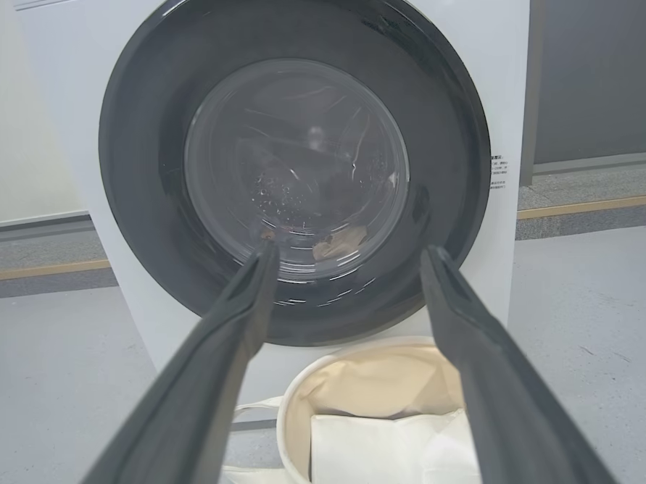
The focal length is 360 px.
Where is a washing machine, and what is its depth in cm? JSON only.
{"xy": [284, 97], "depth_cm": 47.4}
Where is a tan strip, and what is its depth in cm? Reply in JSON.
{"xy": [88, 265], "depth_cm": 128.8}
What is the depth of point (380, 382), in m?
0.598
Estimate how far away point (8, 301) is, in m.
1.311
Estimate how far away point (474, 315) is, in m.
0.077
